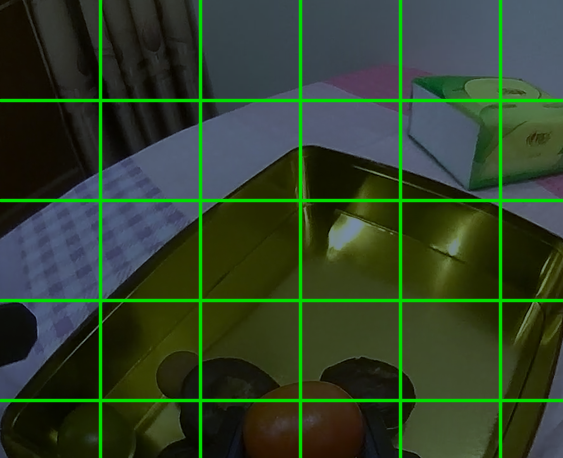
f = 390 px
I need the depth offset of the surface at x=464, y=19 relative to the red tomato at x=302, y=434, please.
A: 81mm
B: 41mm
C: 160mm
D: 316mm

D

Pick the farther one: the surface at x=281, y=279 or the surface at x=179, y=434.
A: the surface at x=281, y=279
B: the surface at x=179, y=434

A

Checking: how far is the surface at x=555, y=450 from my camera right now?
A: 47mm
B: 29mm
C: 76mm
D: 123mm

D

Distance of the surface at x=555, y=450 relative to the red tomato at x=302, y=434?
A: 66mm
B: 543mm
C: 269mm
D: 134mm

D

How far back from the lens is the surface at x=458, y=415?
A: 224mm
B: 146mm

B

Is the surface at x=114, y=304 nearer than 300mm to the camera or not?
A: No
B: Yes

B

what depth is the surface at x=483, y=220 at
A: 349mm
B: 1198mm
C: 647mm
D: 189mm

D

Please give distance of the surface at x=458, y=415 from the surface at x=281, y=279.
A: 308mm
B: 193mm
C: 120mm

C

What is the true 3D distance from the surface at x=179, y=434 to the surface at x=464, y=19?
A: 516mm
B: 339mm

A

